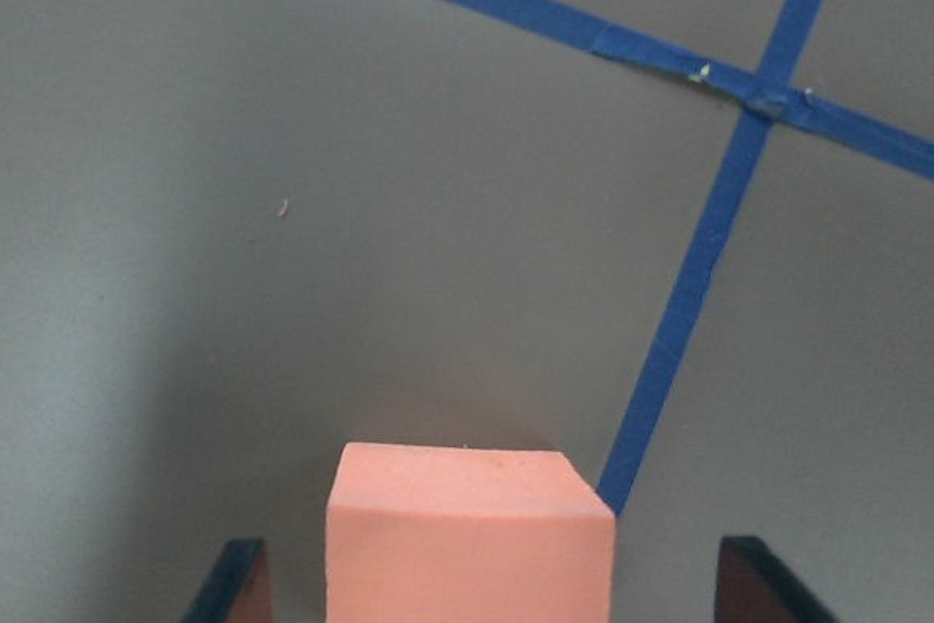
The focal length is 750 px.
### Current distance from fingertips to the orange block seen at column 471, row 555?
0.4 cm

